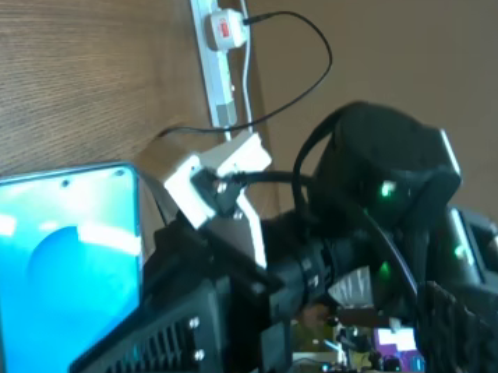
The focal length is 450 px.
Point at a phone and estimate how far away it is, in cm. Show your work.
Pixel: (59, 217)
Endpoints: (54, 171), (77, 356)
Span in the image = √((77 − 54)² + (356 − 171)²) = 186 px
True span ≈ 8.8 cm
Depth = focal length × true span / span in the image = 450 × 8.8 / 186 = 21.3 cm
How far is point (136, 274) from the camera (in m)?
0.217
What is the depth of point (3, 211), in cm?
18.7
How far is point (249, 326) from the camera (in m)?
0.238
